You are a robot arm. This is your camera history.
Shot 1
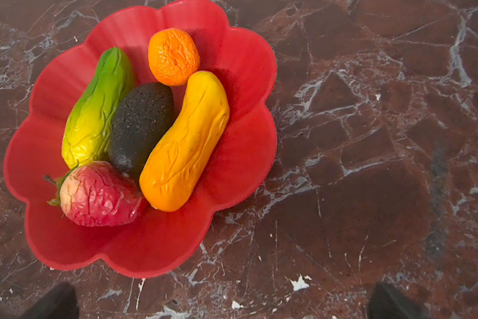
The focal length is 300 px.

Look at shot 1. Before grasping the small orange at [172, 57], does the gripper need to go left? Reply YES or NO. YES
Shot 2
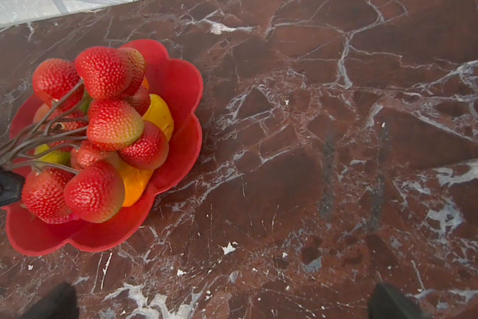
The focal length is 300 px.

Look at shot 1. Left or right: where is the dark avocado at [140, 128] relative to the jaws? left
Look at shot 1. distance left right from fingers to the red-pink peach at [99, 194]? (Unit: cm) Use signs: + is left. +9.3
